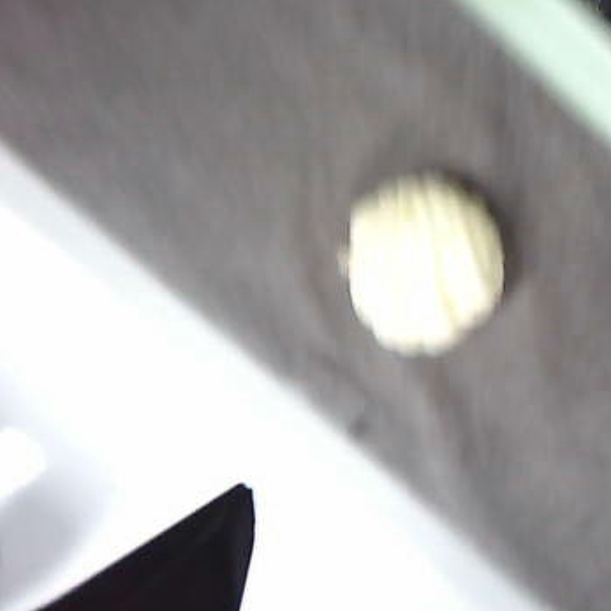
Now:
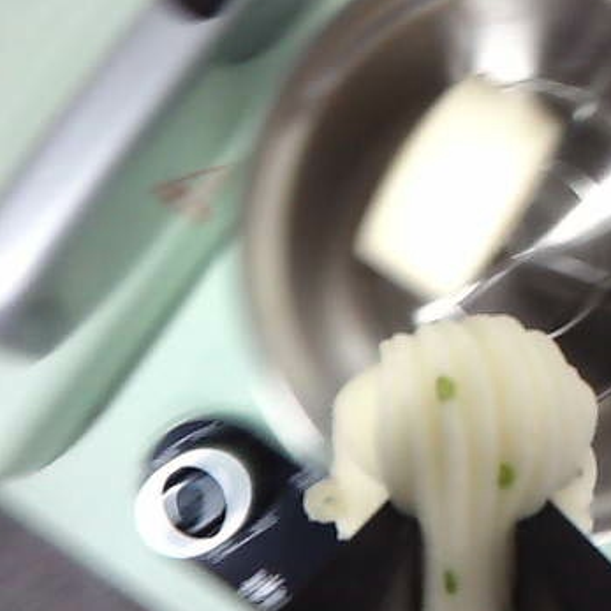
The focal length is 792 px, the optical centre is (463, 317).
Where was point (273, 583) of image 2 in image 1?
out of view
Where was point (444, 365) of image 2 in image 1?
out of view
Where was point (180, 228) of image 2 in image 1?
out of view
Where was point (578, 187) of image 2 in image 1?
out of view
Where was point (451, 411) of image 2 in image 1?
out of view
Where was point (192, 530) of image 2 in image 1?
out of view
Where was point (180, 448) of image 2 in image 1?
out of view
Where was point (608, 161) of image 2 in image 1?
out of view
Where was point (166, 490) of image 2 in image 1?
out of view
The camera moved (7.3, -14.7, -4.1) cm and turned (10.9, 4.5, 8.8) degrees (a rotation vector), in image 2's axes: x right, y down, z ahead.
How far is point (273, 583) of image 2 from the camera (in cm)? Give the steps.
Match in image 1: out of view, so can't triangulate
Depth by eye ≈ 27.6 cm
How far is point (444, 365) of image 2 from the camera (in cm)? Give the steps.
Match in image 1: out of view, so can't triangulate
Depth by eye ≈ 11.2 cm
